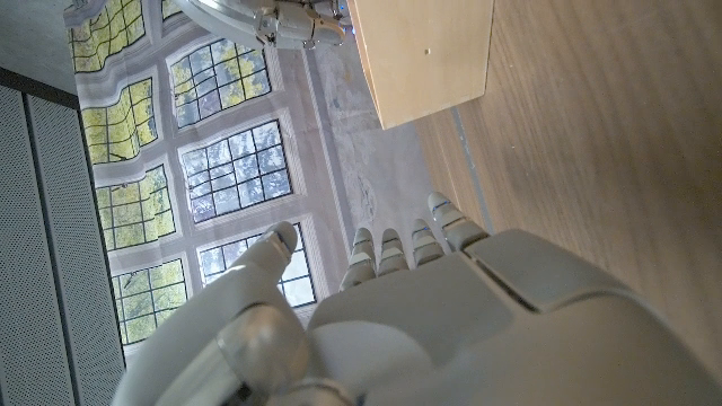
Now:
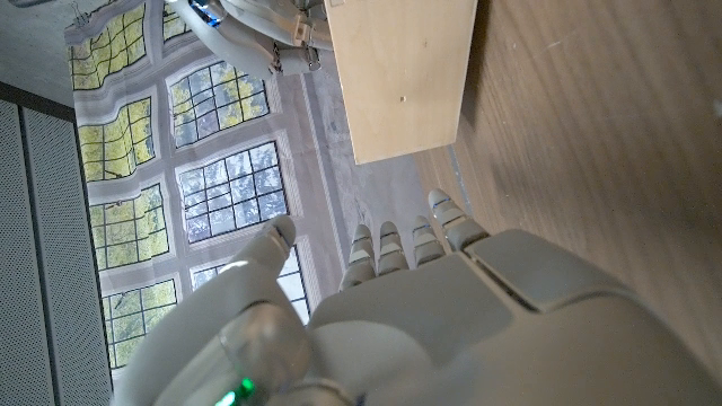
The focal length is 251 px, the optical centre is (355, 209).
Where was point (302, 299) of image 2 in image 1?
[307, 277]
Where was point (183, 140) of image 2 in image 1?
[185, 120]
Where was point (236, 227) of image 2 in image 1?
[240, 206]
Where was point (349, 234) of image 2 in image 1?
[352, 212]
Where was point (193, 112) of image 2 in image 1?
[194, 91]
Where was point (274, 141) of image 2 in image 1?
[277, 120]
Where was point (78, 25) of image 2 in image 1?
[77, 6]
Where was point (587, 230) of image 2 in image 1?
[596, 166]
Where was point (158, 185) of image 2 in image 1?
[162, 166]
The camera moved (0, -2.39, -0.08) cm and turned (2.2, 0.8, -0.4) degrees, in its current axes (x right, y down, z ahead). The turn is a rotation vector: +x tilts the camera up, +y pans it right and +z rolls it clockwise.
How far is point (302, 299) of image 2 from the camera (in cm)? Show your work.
Same point in image 1: (307, 277)
Lens distortion: small, but non-square pixels can throw off triangulation
Depth by eye ≈ 55.5 cm
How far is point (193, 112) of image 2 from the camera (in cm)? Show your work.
Same point in image 1: (194, 91)
Lens distortion: small, but non-square pixels can throw off triangulation
Depth by eye ≈ 64.3 cm
